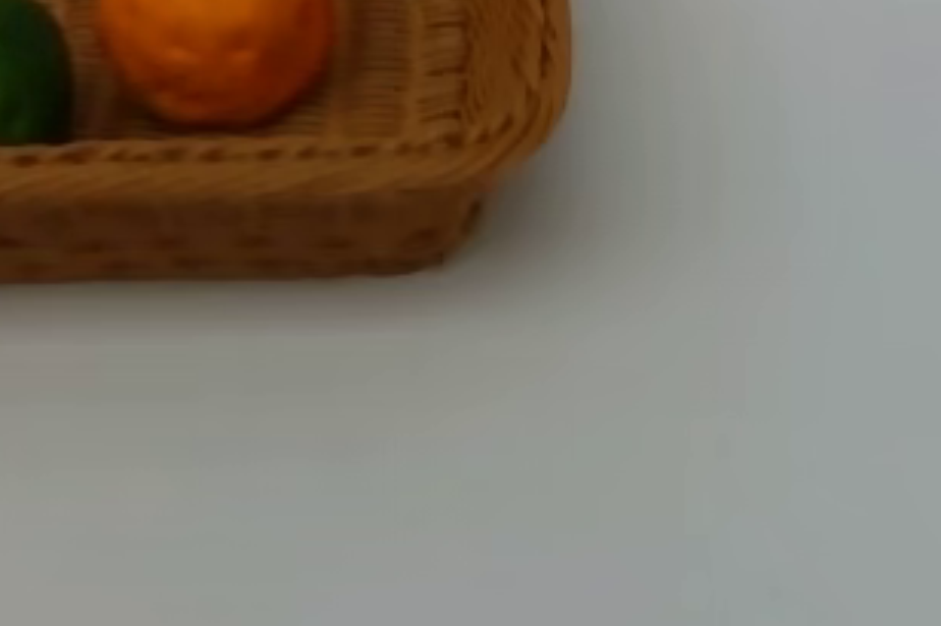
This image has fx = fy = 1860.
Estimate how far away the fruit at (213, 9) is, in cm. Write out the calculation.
Actual size ~ 7.2 cm
Endpoints: (99, 9), (331, 9)
Apparent size = 331 - 99 = 232 px
Depth = focal length * actual size / apparent size = 1860 * 7.2 / 232 = 57.7 cm
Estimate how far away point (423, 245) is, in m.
0.54
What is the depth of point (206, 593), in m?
0.47
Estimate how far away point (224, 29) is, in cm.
55.3
